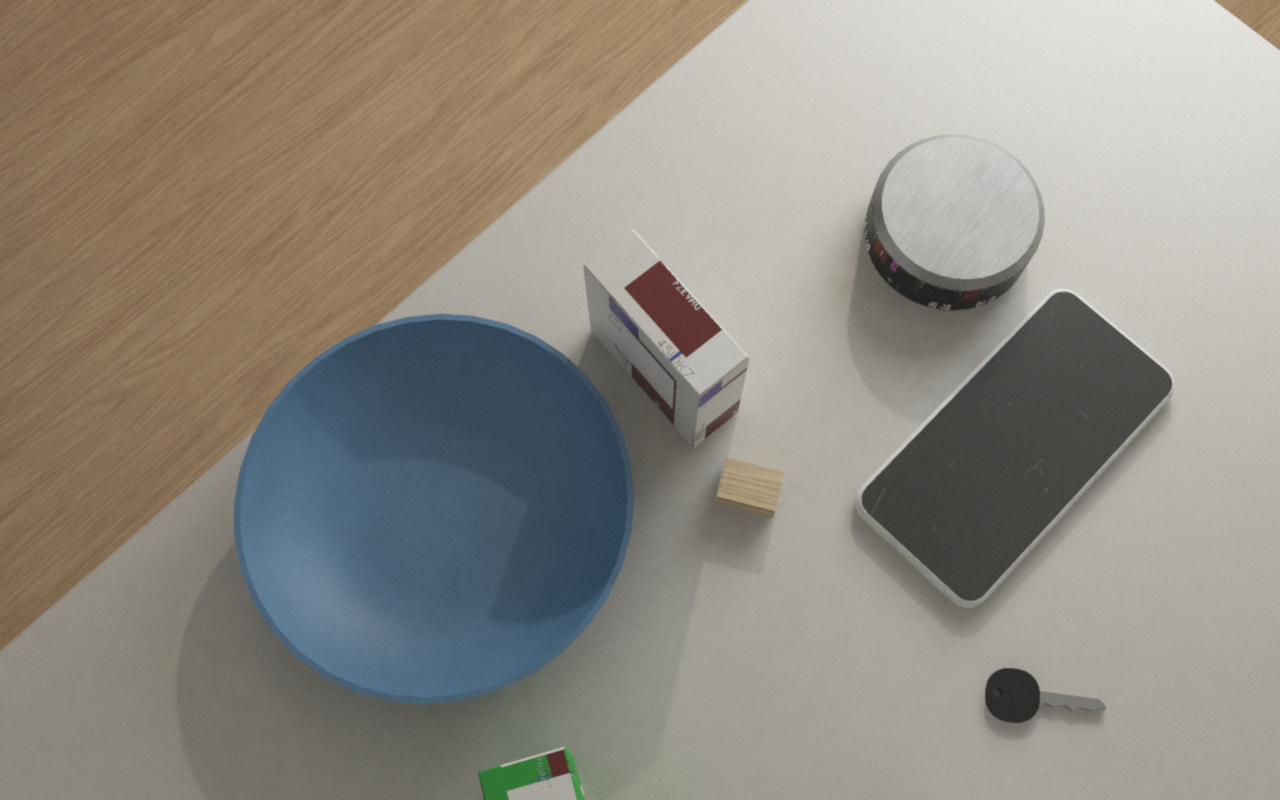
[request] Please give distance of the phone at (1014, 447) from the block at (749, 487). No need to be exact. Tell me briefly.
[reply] Straight line: 13 centimetres.
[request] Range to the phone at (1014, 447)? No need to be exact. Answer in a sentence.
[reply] I'd estimate 64 centimetres.
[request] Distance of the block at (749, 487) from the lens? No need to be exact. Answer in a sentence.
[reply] It's 63 centimetres away.
